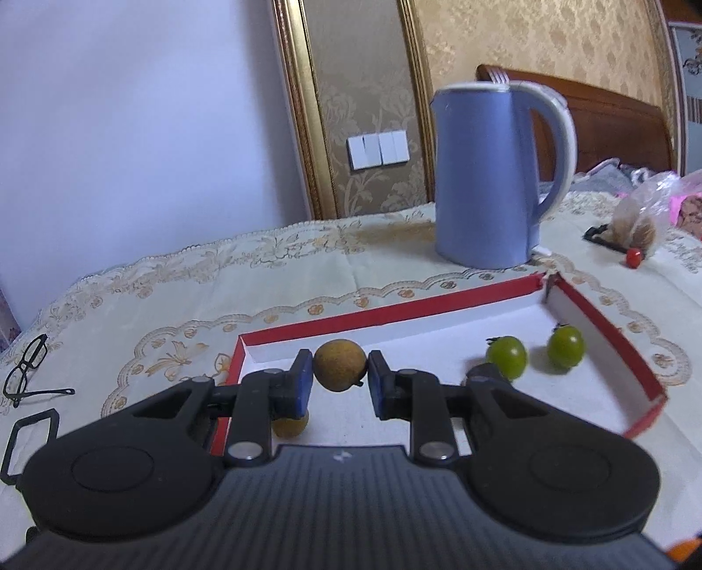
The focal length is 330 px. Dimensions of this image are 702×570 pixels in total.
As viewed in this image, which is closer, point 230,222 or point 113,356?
point 113,356

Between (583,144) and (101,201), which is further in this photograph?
(583,144)

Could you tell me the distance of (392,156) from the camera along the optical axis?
2.856ft

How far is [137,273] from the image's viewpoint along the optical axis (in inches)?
22.49

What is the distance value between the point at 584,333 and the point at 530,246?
0.552ft

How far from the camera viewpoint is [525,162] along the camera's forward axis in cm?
33.1

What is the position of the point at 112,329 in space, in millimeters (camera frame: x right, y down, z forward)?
(-340, 78, 395)

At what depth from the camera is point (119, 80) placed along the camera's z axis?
645 mm

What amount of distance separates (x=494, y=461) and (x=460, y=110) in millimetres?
375

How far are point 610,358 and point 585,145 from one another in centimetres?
125.4

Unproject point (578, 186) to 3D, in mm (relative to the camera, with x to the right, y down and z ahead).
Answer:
(835, -319, 898)

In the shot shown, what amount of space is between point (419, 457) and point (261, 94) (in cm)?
94.7

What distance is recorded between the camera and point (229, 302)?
0.416 metres

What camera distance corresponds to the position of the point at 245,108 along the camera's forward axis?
2.617 feet

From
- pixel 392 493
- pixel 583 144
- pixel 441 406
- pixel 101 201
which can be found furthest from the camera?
pixel 583 144

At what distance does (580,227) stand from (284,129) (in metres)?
0.777

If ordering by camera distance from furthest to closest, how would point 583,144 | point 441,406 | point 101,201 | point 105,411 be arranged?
point 583,144, point 101,201, point 105,411, point 441,406

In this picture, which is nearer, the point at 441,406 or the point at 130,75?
the point at 441,406

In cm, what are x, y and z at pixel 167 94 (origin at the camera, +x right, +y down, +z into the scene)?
(-48.6, -50.9, 71.5)

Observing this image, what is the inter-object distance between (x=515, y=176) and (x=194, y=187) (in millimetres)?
818

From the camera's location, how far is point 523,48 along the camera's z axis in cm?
86.6

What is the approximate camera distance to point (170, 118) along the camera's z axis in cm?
74.7

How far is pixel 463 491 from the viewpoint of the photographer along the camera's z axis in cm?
4.7
